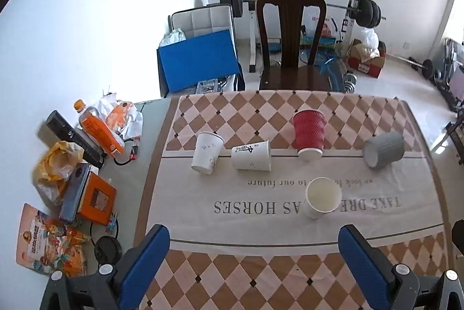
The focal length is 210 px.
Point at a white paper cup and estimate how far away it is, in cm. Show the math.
Pixel: (209, 143)
Edges: (194, 150), (218, 155)
Apparent size = √((218 − 194)² + (155 − 150)²) = 25 px
Real size ≈ 6.0 cm
Distance = focal length × real size ÷ apparent size = 210 × 6.0 ÷ 25 = 50.4 cm
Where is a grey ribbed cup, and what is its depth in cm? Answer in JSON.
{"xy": [383, 149], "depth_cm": 44.5}
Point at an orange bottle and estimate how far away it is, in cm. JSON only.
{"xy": [96, 128], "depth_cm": 44.2}
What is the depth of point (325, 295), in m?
0.363
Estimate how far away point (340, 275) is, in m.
0.382
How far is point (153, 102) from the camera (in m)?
0.681
